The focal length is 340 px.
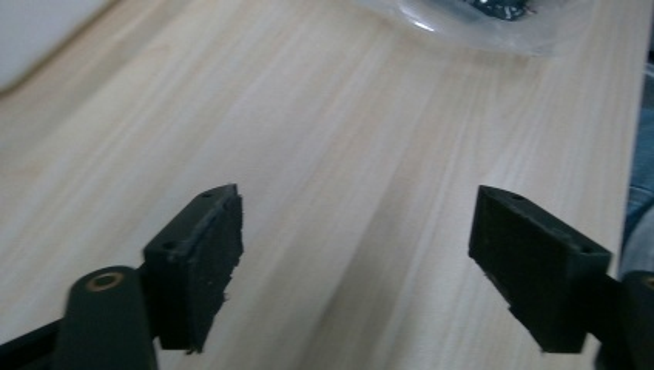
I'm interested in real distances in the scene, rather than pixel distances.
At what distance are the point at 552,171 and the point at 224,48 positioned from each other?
178mm

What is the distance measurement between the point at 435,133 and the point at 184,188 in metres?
0.12

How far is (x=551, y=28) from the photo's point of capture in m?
0.20

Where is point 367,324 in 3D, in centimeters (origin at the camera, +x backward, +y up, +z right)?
(-12.9, -5.4, 1.6)

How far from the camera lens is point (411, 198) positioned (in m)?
0.15

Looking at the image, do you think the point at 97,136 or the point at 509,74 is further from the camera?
the point at 509,74

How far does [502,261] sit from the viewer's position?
85 mm

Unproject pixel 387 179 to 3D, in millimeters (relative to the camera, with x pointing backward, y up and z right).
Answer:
(-154, 3, 28)

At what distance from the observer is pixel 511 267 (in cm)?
8.2

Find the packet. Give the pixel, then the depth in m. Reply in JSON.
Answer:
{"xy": [477, 19], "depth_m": 0.202}

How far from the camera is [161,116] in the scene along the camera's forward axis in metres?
0.15

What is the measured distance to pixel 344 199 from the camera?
0.15 m

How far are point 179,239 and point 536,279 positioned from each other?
77 mm

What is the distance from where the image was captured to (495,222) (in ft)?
0.29

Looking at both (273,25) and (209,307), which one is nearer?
(209,307)

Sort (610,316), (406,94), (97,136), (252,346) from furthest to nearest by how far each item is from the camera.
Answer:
(406,94) → (97,136) → (252,346) → (610,316)

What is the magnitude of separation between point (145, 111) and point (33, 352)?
0.12 m

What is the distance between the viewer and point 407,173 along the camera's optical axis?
156 millimetres
